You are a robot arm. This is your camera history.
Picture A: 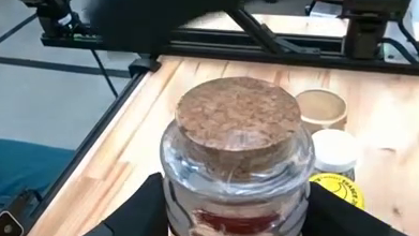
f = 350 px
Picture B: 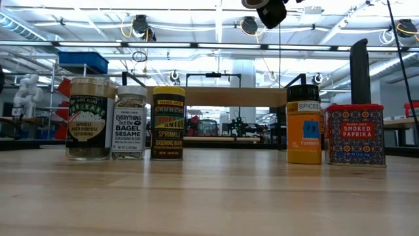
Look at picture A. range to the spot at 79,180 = 0.46 metres
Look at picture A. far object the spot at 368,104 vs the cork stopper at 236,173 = The spot at 368,104
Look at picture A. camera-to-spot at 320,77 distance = 0.58 metres
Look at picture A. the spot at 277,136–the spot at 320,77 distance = 0.53 metres
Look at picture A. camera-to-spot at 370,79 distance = 0.56 metres
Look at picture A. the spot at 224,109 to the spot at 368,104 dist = 0.49 metres
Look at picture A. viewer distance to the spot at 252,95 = 0.09 metres
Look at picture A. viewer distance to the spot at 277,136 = 0.08 metres
